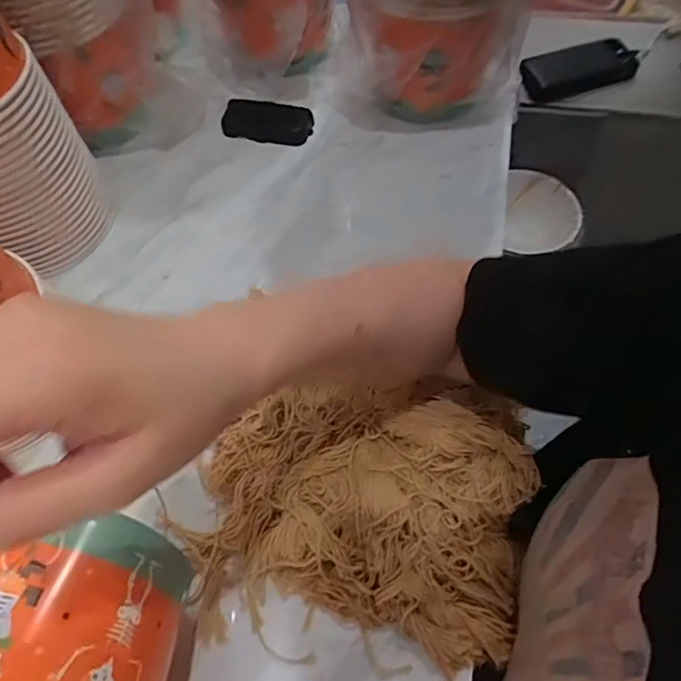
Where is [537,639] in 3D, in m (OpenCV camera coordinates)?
(0.117, 0.178, 0.318)

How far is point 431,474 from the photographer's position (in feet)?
1.284

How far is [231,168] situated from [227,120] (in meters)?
0.069

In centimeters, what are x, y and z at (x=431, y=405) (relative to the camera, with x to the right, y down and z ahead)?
(7.3, 5.2, 42.7)

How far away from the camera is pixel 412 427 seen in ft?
1.345

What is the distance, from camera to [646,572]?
273 millimetres

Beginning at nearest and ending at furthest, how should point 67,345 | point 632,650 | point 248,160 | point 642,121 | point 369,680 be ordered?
point 67,345
point 632,650
point 369,680
point 248,160
point 642,121

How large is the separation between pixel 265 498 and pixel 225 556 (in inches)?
2.21

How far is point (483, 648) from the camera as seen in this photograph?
37.0 cm

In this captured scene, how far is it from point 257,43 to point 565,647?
67.9 centimetres

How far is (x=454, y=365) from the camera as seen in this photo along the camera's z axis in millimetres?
391

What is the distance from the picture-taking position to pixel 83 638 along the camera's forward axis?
0.880 ft

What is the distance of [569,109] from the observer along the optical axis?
748 mm

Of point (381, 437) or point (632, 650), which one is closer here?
point (632, 650)

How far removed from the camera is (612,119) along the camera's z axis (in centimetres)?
73.5

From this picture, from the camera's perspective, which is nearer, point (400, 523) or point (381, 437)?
point (400, 523)

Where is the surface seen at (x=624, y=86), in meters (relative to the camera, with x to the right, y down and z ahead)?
(0.396, -0.354, 0.744)

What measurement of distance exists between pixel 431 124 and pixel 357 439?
0.401 meters

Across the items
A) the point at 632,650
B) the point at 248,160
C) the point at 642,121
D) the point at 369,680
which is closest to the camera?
the point at 632,650

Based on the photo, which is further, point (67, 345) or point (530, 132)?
point (530, 132)

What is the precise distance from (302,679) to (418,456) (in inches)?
6.78

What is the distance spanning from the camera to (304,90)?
2.231 feet

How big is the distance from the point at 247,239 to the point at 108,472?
42.3cm
